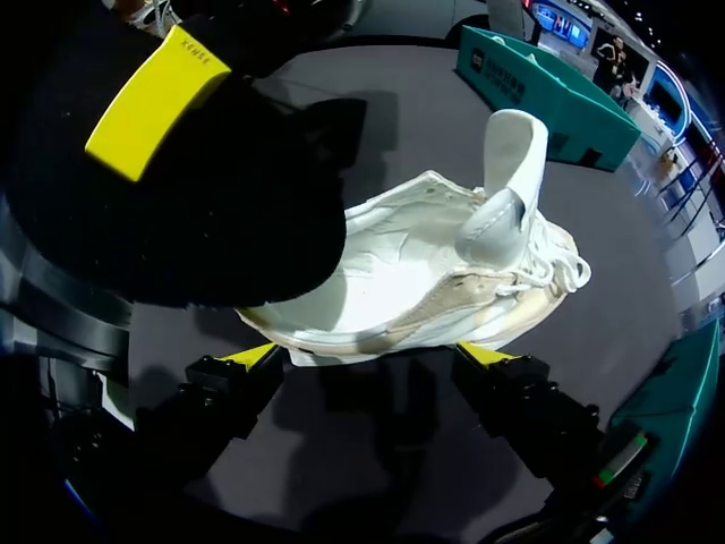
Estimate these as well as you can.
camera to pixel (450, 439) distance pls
15.2 cm
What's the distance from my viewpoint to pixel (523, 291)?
14.0 cm
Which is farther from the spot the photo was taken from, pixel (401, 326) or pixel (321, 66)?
pixel (321, 66)
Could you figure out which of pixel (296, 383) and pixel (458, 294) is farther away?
pixel (296, 383)
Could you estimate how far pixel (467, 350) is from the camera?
10.3 cm
